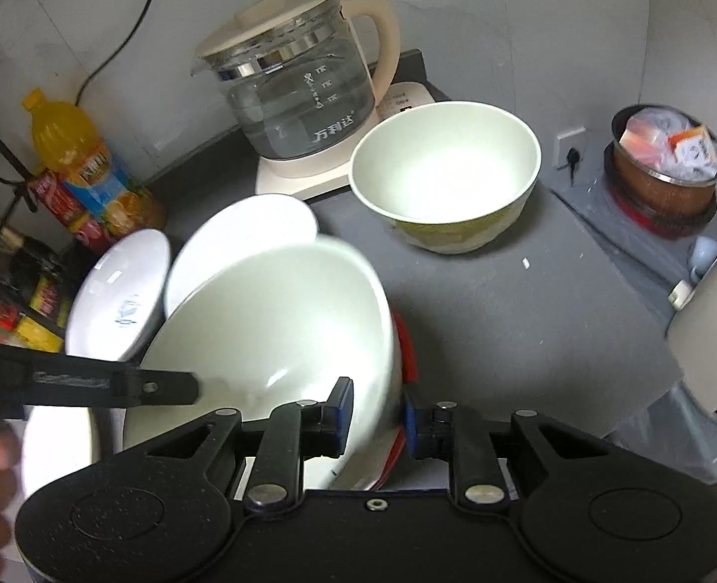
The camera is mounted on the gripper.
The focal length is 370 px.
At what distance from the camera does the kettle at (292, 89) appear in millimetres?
293 mm
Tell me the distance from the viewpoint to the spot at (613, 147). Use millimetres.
533 mm
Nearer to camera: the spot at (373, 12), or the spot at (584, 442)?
the spot at (584, 442)
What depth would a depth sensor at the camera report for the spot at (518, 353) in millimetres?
248 mm
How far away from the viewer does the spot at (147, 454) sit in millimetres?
64 mm
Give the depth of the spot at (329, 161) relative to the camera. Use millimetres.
366 mm
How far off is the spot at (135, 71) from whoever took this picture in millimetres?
358 mm
